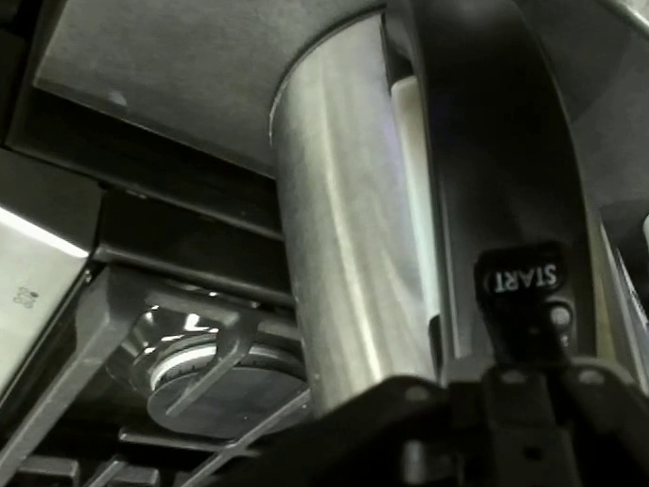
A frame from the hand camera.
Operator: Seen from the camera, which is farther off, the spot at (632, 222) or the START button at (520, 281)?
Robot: spot at (632, 222)
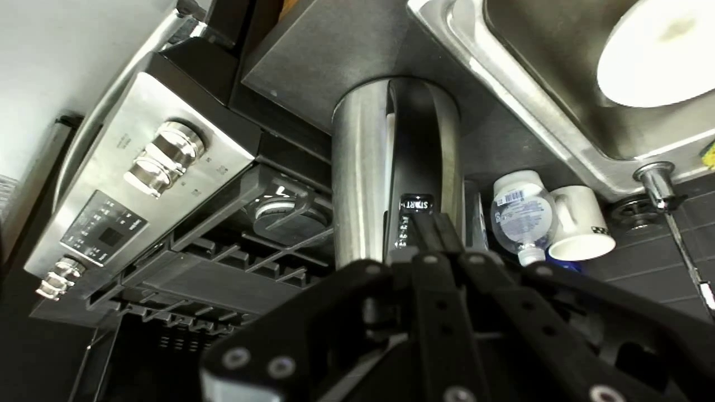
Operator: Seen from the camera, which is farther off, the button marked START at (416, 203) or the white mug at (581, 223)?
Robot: white mug
